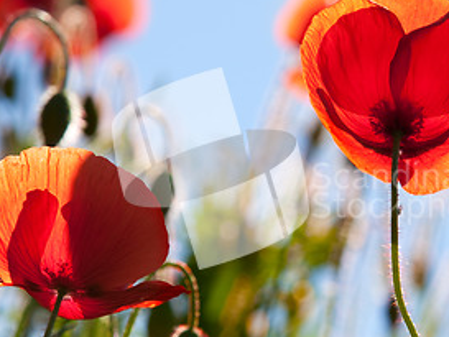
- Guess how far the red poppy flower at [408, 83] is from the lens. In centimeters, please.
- 39 centimeters.
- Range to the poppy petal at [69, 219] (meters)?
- 0.39 meters.
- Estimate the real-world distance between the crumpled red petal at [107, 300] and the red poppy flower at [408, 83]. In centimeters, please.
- 10 centimeters.
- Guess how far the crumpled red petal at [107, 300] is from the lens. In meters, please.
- 0.39 meters.
